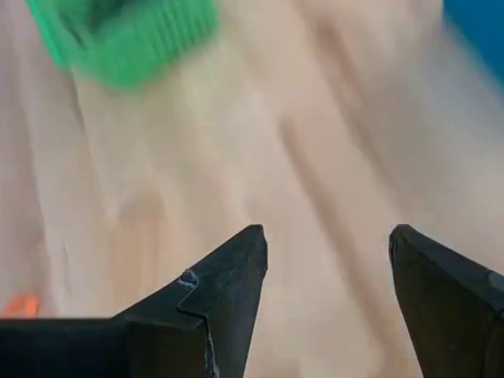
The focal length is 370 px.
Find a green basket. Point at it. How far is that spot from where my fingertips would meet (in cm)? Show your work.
Where the fingertips would meet: pixel (334, 242), depth ≈ 10.9 cm
Green basket: pixel (118, 29), depth ≈ 21.8 cm
Forward = object depth - fingertip depth = 21.8 - 10.9 = 10.9 cm
Right of the fingertips ≈ -12.0 cm
Down from the fingertips ≈ -11.0 cm
Total distance = √(forward² + right² + down²) = √(10.9² + (-12.0)² + (-11.0)²) = 19.6 cm
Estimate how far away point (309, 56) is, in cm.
25.6
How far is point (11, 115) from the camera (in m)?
0.30
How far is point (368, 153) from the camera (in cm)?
22.3
